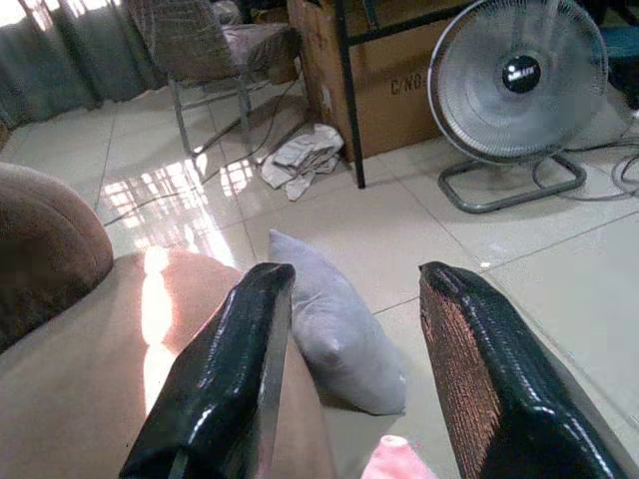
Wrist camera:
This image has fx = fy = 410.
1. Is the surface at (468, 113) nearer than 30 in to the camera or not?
no
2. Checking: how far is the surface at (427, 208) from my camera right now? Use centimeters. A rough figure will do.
121 cm
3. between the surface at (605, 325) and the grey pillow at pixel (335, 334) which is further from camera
the surface at (605, 325)
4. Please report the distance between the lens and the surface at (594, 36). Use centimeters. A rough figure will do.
102 cm
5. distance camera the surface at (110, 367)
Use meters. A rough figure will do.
0.51 m
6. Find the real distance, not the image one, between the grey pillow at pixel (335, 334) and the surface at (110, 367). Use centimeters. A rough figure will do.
29 cm
